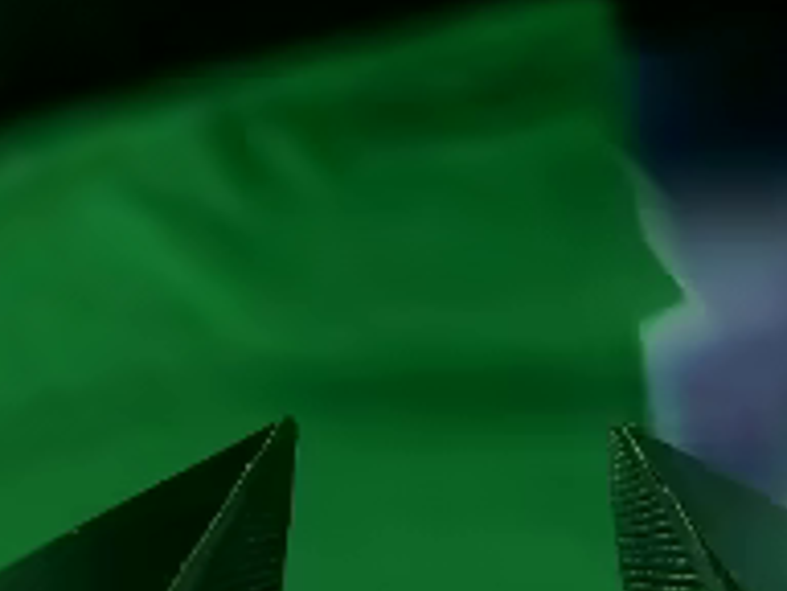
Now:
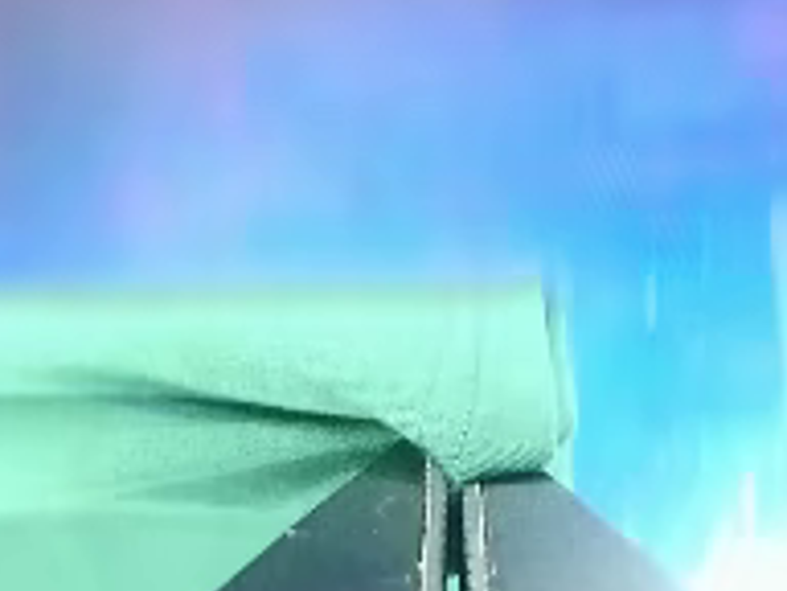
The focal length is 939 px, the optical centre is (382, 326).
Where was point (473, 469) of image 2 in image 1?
moved
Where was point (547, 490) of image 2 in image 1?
on the gripper
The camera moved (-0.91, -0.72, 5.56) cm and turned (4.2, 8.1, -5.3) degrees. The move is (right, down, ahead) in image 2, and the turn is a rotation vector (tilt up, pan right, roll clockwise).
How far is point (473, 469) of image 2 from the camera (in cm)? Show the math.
Same point in image 1: it moved, so can't triangulate
Estimated depth ≈ 14.0 cm
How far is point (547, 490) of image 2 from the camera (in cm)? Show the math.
Same point in image 1: it moves with the camera, so can't triangulate
Estimated depth ≈ 13.9 cm
